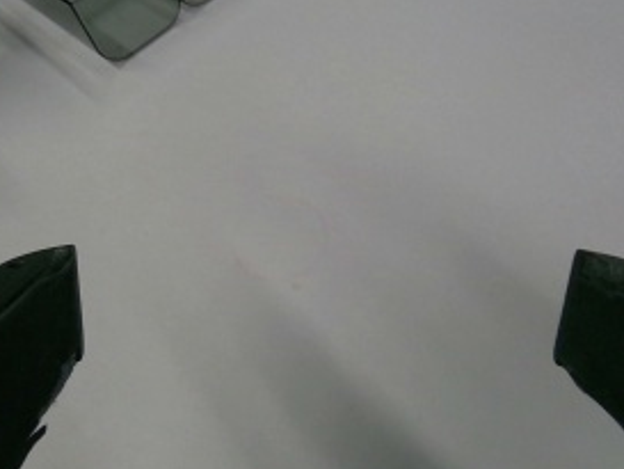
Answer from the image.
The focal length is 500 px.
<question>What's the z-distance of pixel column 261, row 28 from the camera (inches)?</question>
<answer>11.0in</answer>
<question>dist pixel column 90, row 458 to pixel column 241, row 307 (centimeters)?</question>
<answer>7.4cm</answer>
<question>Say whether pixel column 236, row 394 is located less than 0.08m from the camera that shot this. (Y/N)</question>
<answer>N</answer>
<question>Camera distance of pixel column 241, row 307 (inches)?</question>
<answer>7.4in</answer>
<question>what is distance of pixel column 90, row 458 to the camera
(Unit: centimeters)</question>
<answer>16.6cm</answer>
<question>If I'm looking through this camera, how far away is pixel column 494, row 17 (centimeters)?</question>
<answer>25.2cm</answer>
